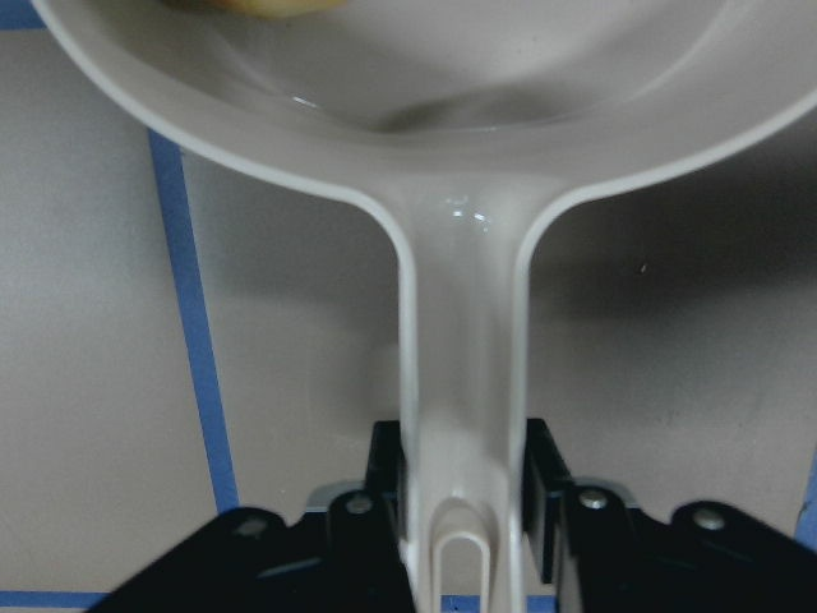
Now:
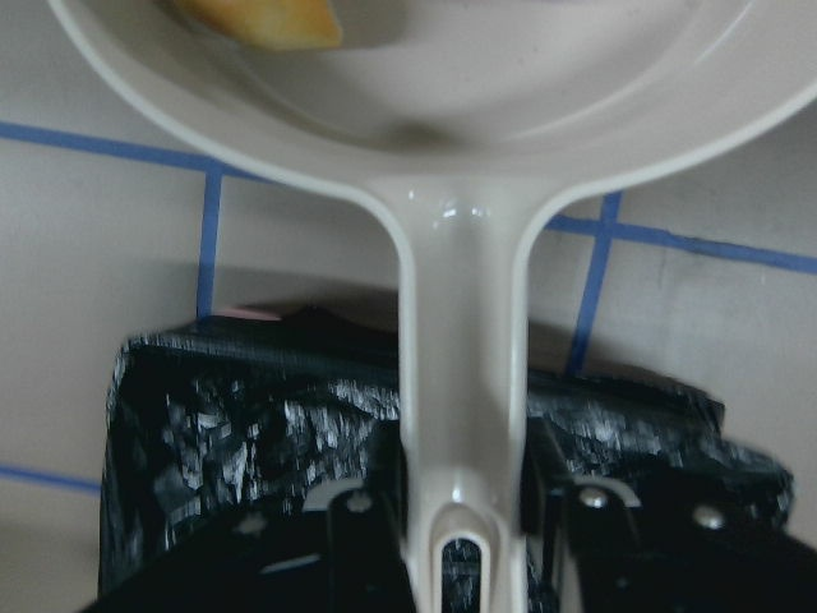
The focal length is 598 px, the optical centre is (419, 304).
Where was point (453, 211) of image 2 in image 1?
moved
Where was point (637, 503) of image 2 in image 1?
on the gripper
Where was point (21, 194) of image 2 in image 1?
out of view
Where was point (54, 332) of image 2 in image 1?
out of view
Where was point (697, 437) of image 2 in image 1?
out of view
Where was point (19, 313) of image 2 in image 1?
out of view
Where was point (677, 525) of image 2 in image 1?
on the gripper
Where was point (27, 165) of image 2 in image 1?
out of view
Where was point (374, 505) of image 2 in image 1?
on the gripper
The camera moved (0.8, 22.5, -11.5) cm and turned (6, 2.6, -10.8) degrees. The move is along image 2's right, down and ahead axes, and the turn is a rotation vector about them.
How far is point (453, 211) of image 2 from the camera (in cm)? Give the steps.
Match in image 1: it moved, so can't triangulate
Estimated depth ~ 14.3 cm
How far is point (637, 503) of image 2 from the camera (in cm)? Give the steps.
Match in image 1: it moves with the camera, so can't triangulate
Estimated depth ~ 11.1 cm
